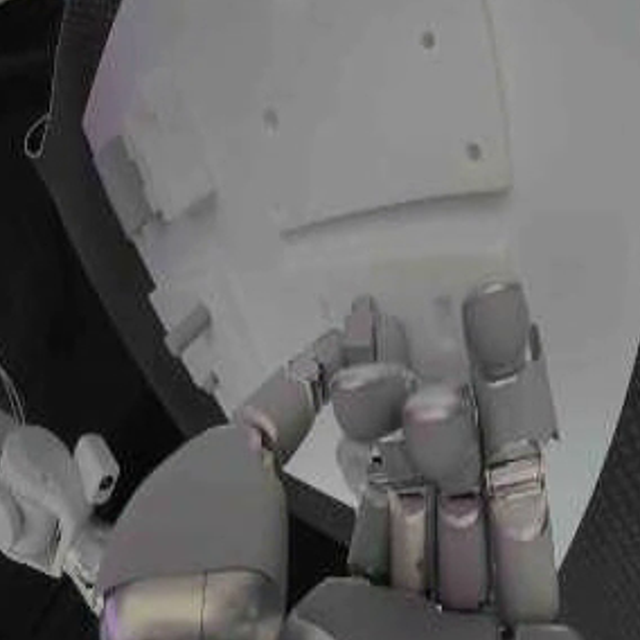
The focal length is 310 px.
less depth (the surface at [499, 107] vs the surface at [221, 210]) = The surface at [499, 107]
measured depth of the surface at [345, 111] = 11.2 centimetres
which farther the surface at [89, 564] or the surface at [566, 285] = The surface at [89, 564]
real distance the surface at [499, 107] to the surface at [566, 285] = 5.5 centimetres
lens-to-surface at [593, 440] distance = 10.2 centimetres
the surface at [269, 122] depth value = 13.6 centimetres
